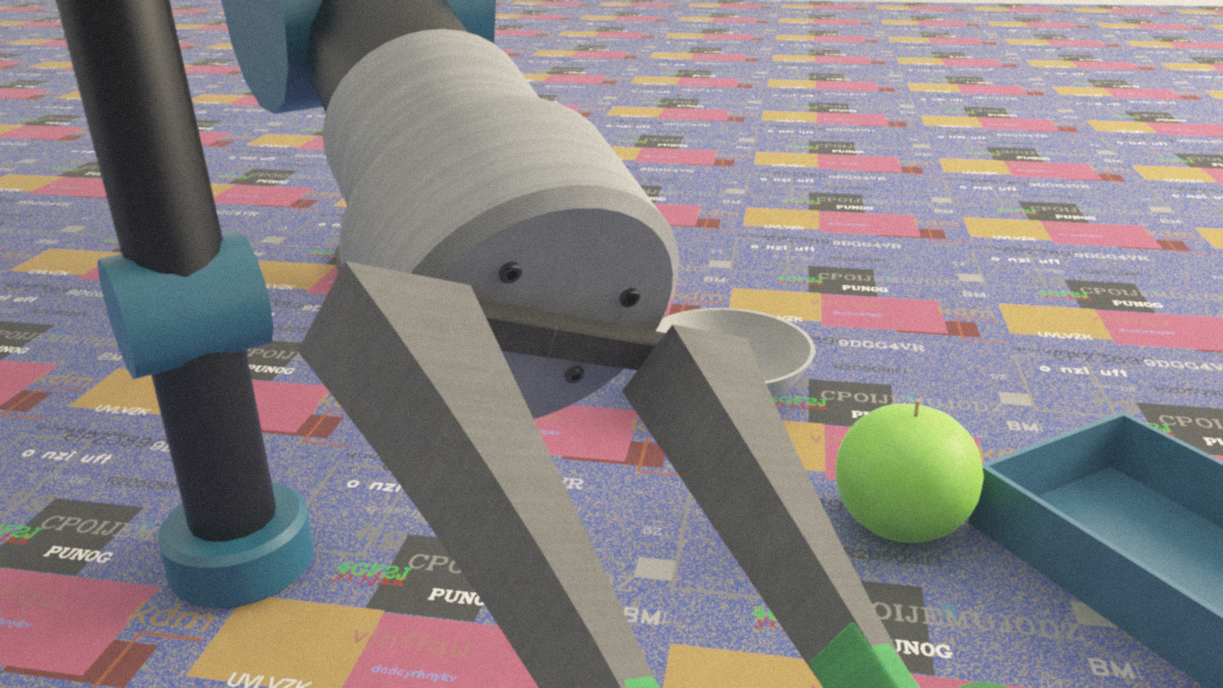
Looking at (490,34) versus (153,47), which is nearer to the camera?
(490,34)

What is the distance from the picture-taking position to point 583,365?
0.795 feet

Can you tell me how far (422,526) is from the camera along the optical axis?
615 mm

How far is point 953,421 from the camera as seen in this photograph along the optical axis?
1.912ft

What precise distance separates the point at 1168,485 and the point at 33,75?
1994 millimetres

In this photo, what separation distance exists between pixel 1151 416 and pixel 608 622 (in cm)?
69.2

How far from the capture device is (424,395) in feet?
0.560

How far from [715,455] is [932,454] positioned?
37.1 centimetres

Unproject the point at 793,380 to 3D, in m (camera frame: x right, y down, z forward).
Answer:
(0.129, 0.026, 0.713)

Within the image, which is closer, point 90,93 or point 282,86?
point 282,86

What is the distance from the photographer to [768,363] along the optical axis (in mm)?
783

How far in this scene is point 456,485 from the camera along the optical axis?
16.7cm

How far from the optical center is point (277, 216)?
114.0 centimetres

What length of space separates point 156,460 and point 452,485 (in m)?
0.593

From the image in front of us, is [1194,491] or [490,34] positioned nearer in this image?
[490,34]

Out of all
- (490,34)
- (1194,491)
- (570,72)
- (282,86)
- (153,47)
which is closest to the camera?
(282,86)

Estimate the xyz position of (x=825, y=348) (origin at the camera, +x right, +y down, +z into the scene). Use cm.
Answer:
(17.6, 0.4, 82.7)

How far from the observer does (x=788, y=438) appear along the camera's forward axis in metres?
0.228

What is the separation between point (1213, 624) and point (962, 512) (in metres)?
0.130

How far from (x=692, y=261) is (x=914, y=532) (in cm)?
48.5

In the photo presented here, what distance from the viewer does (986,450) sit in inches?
27.02

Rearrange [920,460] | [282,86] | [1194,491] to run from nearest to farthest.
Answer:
1. [282,86]
2. [920,460]
3. [1194,491]

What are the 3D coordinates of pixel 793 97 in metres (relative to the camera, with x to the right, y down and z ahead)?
(0.299, -0.406, 1.654)
